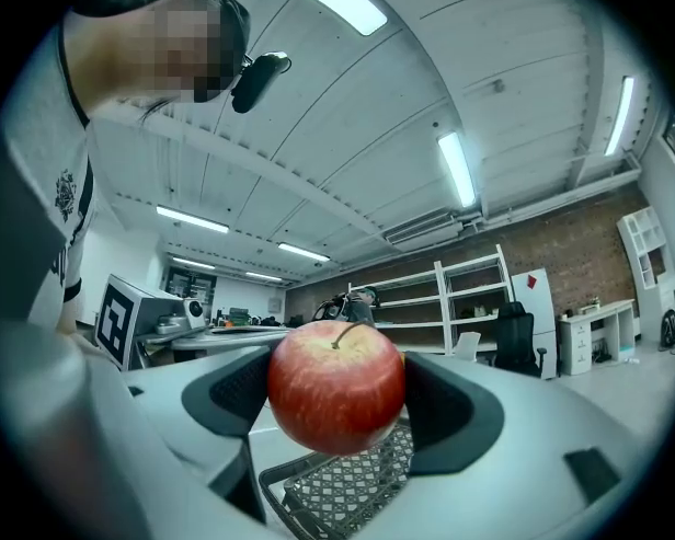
Quick one: how much further out is the point at (x=311, y=210) than the point at (x=299, y=144)? A rough figure will do. 1.1 meters.
How far off is the point at (x=276, y=230) from whoever took this picture? A rough figure will do. 3.0 meters.
Guess how far the point at (x=305, y=203) is from the lens. A rough figure will do. 2.3 meters.
